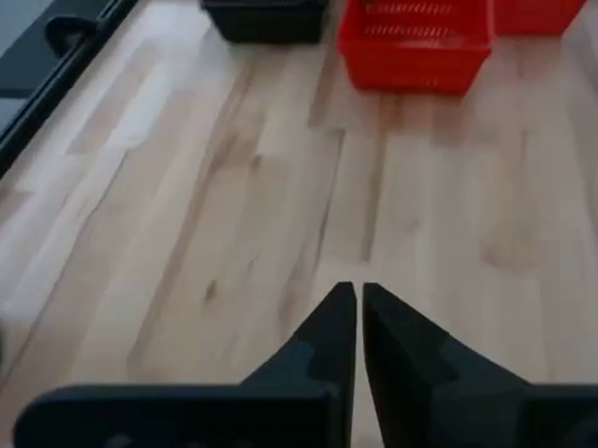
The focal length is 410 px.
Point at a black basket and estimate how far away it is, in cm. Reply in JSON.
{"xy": [255, 20], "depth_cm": 49.5}
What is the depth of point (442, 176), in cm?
37.8
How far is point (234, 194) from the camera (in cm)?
39.0
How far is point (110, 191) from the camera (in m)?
0.408
